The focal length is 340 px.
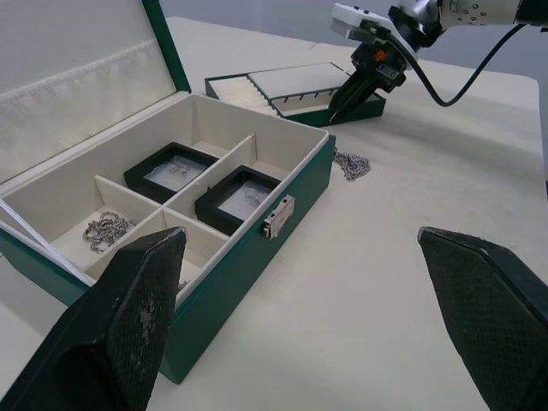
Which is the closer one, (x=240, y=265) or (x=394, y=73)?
(x=240, y=265)

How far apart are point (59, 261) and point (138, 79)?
0.678 ft

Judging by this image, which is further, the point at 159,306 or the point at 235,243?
the point at 235,243

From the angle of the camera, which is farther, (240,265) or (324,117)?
(324,117)

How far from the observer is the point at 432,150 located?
0.382 m

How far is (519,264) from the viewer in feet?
0.228

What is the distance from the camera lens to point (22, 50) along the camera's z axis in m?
0.235

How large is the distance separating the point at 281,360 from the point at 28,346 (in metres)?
0.156

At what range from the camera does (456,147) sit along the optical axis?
1.263 feet

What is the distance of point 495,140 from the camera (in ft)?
1.306

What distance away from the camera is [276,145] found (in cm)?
32.7

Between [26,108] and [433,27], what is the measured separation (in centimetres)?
39.2

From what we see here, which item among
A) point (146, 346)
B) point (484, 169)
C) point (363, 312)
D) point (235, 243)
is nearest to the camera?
point (146, 346)

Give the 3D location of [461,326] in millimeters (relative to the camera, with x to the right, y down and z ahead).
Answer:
(46, 30, 80)

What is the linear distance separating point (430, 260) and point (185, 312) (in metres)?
0.119

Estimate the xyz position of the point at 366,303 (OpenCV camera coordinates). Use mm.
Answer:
(67, 71, 239)

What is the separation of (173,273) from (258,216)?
4.94 inches

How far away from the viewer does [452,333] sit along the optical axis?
8.5cm

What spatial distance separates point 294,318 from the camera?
0.754 ft

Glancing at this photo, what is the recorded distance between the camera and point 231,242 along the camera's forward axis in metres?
0.194

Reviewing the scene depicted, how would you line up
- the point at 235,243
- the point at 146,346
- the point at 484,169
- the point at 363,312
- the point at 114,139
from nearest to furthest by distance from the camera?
the point at 146,346 → the point at 235,243 → the point at 363,312 → the point at 114,139 → the point at 484,169

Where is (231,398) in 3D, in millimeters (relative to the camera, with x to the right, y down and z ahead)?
(-24, 112, 190)
